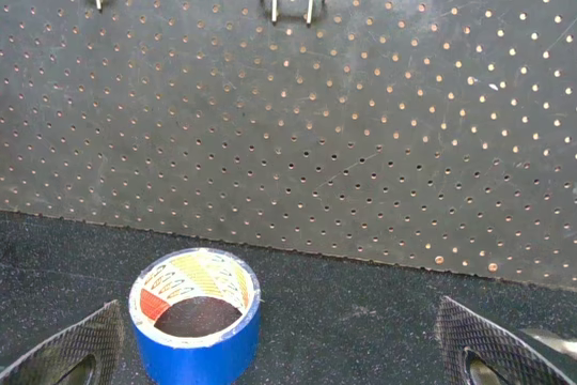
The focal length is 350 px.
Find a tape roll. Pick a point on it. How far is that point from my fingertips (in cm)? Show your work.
Where the fingertips would meet: pixel (281, 303), depth: about 9.9 cm
Tape roll: pixel (198, 274), depth: about 29.3 cm
Ahead = object depth - fingertip depth = 29.3 - 9.9 = 19.4 cm
Right of the fingertips: about -6.9 cm
Down from the fingertips: about 3.5 cm
Total distance = sqrt(ahead^2 + right^2 + down^2) = sqrt(19.4^2 + (-6.9)^2 + 3.5^2) = 20.9 cm
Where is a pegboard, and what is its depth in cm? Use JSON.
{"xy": [392, 134], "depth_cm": 30.4}
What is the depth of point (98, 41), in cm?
31.4
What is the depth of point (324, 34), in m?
0.28
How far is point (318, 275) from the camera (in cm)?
33.5
